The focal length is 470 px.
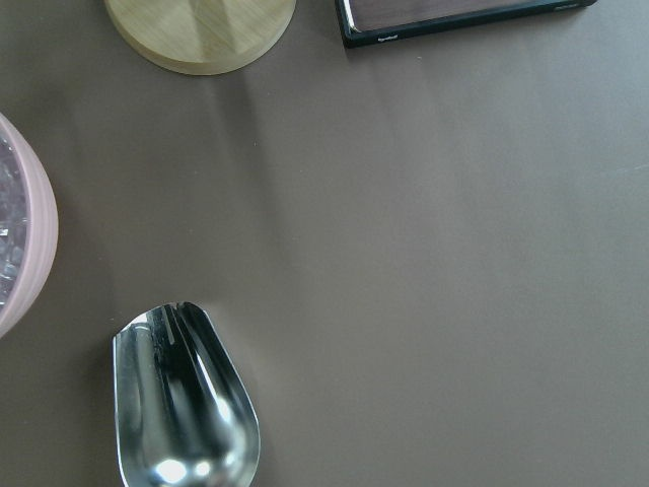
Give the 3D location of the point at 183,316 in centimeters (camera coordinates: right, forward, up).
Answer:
(-10.6, 34.8, -5.5)

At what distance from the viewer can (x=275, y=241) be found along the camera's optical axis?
0.365 metres

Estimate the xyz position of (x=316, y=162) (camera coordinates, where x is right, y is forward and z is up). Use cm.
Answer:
(-0.7, 36.9, 6.2)

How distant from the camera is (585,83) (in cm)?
38.1

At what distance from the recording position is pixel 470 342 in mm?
368

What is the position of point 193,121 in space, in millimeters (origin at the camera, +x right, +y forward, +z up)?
(-104, 367, 94)

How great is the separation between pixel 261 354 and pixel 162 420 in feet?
0.268

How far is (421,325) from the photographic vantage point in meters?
0.367

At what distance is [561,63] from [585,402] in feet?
0.894

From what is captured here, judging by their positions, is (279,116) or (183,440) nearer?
(183,440)

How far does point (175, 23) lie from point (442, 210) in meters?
0.252

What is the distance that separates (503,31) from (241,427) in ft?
1.203

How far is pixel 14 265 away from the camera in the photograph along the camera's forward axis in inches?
11.63

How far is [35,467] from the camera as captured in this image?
35.0 centimetres

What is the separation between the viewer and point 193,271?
1.186ft

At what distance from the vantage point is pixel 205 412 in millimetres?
331

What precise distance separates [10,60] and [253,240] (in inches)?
9.24

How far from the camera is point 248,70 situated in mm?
370

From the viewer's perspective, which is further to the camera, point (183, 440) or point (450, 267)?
point (450, 267)

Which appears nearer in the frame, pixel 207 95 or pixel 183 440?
pixel 183 440

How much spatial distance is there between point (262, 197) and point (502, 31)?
0.236 meters
